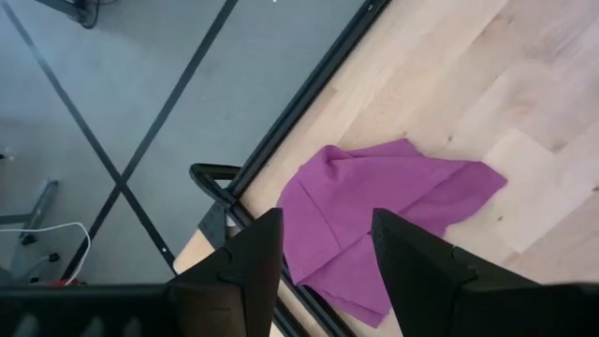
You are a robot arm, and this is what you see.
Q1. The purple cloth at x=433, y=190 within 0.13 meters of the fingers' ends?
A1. No

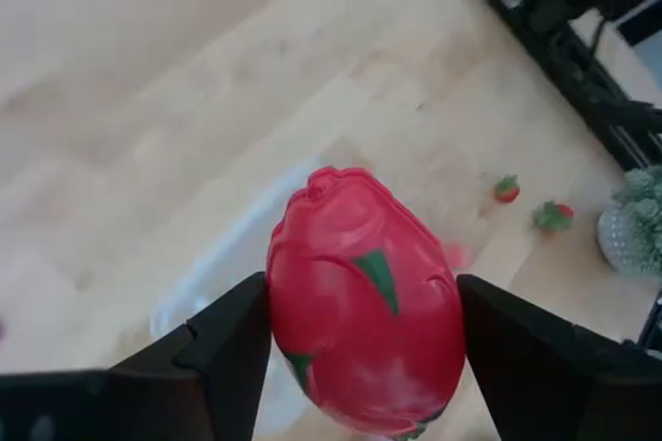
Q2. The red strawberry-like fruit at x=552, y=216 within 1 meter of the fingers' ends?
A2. Yes

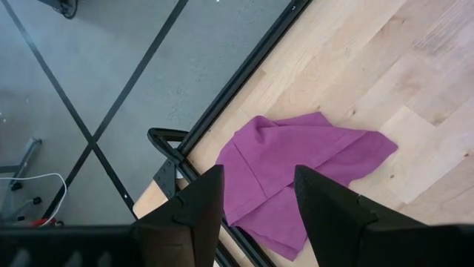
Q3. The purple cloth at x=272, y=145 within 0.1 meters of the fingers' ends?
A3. No

